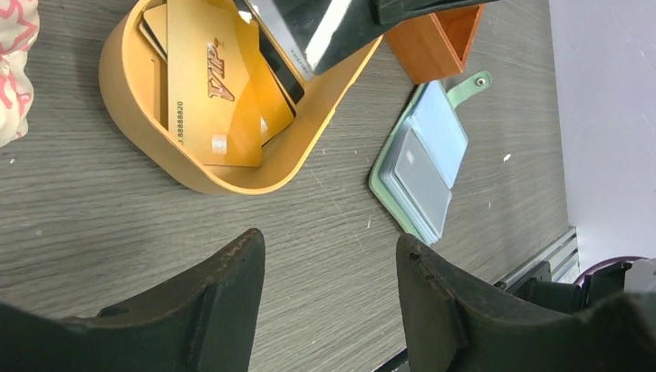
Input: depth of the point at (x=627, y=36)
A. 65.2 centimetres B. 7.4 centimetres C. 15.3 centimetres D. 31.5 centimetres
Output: A
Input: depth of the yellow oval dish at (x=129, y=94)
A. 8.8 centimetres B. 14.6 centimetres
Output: B
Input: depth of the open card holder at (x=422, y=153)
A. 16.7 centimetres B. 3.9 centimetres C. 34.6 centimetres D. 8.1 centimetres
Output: C
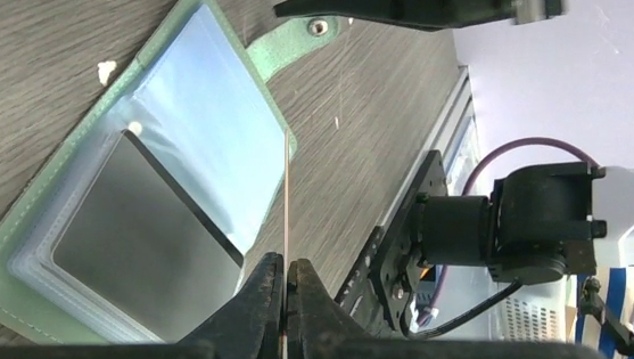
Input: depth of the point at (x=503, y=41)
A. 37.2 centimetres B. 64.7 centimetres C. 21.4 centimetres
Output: B
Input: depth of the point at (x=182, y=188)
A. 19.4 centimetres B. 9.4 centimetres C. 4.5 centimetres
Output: A
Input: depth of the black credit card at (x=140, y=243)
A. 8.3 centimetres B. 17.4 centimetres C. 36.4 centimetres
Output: B
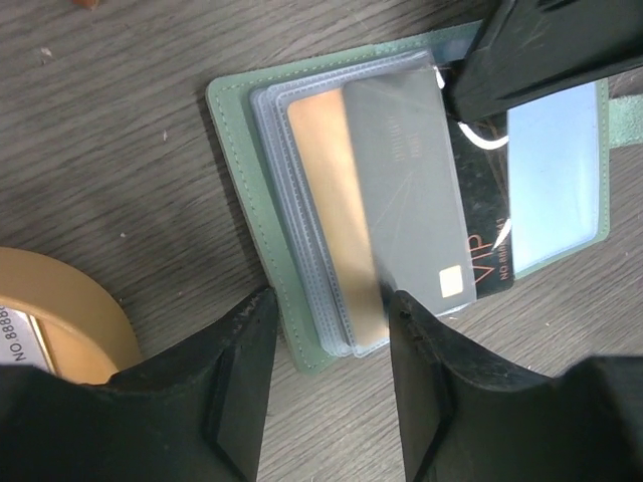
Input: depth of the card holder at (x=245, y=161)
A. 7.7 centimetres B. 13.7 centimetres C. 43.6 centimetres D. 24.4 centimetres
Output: B
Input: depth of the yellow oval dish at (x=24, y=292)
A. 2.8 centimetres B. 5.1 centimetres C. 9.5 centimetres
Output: C
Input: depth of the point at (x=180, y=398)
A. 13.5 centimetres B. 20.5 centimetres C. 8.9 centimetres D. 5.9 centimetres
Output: D
